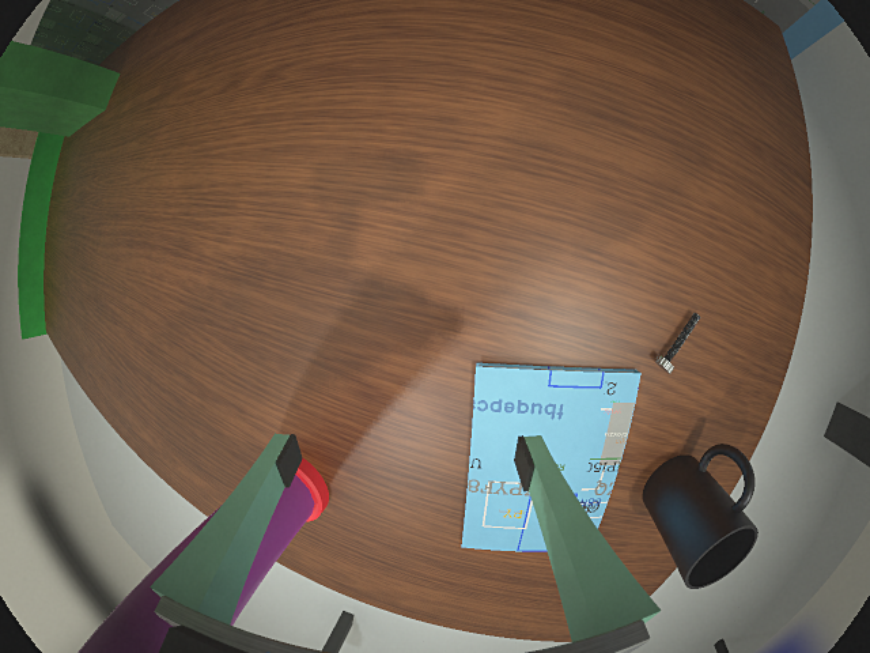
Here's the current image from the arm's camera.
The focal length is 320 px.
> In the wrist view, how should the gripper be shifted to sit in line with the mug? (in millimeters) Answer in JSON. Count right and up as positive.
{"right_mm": 213, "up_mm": -108}
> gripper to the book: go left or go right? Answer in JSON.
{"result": "right"}
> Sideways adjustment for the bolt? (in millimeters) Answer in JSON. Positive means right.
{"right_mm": 206}
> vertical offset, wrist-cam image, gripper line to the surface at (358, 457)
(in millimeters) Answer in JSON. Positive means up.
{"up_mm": -139}
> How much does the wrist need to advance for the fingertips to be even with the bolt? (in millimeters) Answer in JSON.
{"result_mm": 99}
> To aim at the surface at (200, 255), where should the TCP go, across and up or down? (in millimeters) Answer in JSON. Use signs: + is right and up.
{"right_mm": -257, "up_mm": 58}
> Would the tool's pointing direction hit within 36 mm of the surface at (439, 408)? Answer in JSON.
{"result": false}
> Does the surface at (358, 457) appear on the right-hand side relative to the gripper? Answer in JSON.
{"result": false}
